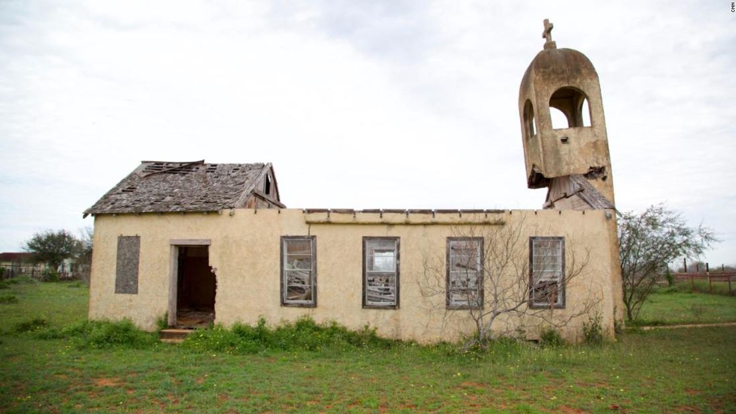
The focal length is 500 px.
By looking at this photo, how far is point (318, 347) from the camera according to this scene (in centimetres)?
1181

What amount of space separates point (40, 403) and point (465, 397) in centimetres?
676

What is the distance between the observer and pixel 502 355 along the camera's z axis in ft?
36.2

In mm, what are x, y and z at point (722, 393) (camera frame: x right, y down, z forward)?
(5947, 3138, 8352)

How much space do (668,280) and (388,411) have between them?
89.7ft

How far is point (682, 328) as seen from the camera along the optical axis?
15320 mm

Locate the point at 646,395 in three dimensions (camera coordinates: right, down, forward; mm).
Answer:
(4644, 3147, 8289)

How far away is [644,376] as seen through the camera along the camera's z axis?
9484mm

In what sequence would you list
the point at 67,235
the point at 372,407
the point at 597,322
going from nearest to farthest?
the point at 372,407
the point at 597,322
the point at 67,235

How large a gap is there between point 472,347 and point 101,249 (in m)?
10.6

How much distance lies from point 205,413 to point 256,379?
1908 millimetres

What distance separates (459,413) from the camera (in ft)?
24.6

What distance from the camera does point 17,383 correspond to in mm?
8812

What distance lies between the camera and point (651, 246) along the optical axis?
682 inches

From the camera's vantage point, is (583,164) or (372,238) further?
(583,164)

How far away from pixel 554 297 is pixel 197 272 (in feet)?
42.4

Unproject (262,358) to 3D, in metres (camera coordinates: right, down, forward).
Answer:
(-2.36, 3.40, 11.18)

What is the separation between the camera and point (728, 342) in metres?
13.0

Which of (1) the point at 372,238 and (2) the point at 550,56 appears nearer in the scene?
(1) the point at 372,238

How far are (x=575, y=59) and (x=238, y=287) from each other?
12.7 metres

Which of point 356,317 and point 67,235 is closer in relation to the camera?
point 356,317

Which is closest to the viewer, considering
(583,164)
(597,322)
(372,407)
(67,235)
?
(372,407)

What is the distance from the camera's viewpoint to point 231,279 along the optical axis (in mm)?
13258
